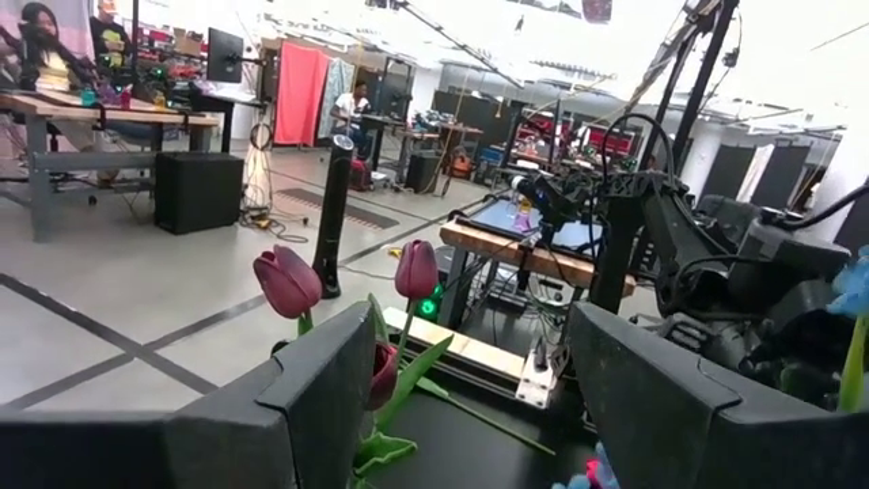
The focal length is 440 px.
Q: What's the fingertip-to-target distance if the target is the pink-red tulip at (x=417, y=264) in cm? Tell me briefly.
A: 22.7 centimeters.
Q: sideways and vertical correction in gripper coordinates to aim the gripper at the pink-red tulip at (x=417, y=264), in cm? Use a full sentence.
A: It's 2.6 centimeters left and 7.0 centimeters down in the gripper's frame.
